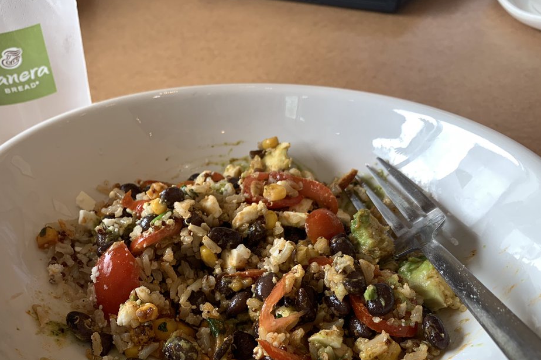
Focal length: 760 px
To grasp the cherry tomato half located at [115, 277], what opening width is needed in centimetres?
1.6 cm.
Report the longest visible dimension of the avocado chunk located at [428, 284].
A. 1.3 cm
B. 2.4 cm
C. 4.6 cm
B
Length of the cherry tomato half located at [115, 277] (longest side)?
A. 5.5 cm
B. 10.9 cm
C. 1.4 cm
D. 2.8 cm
D
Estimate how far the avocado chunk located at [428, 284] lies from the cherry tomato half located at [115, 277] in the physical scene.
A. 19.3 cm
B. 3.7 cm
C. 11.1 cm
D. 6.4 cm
C
